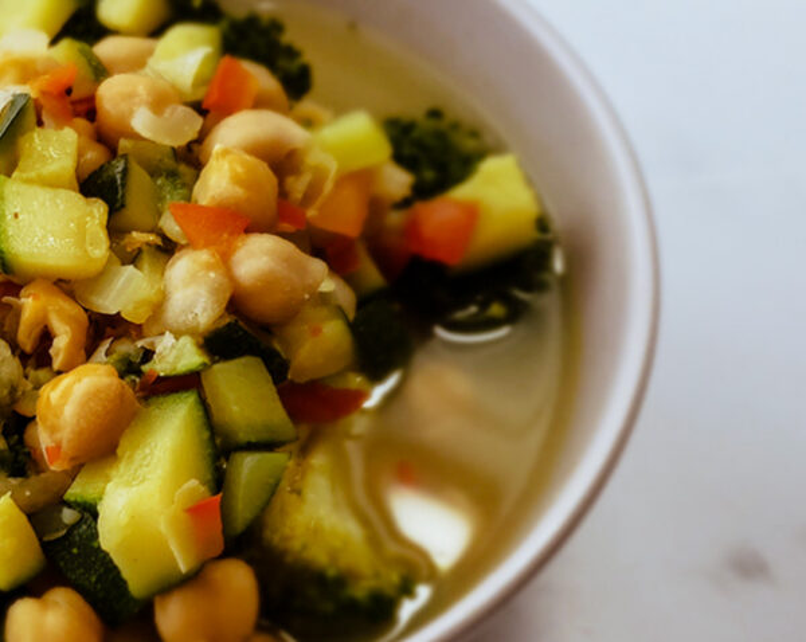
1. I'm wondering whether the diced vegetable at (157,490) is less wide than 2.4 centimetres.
Yes.
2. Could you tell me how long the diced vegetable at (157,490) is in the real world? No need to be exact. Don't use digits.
Two centimetres.
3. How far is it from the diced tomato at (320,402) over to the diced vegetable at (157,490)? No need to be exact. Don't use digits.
Three centimetres.
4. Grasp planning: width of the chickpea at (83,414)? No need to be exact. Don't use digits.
One centimetre.
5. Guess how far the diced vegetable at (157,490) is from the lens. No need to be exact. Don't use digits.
Seventeen centimetres.
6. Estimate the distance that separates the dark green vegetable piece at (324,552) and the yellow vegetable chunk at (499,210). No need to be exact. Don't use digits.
Five centimetres.
